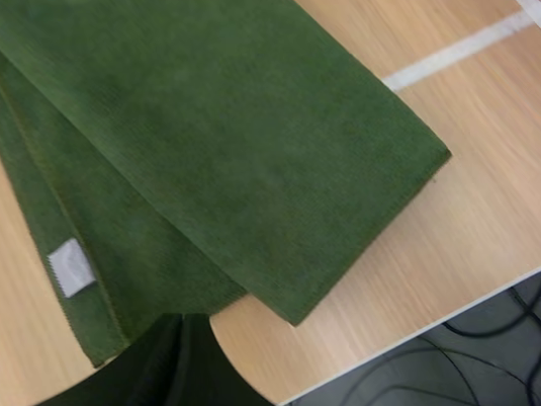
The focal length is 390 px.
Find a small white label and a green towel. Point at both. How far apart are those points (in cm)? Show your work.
Small white label: pixel (70, 264), depth ~ 25.4 cm
Green towel: pixel (193, 133), depth ~ 23.7 cm
Offset in the image plane ~ 11.5 cm
Depth offset = 25.4 - 23.7 = 1.7 cm
Total distance = sqrt(offset in the image plane**2 + depth offset**2) = sqrt(11.5**2 + 1.7**2) = 11.6 cm
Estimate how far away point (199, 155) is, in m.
0.234
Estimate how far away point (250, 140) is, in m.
0.233
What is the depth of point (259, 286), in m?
0.220
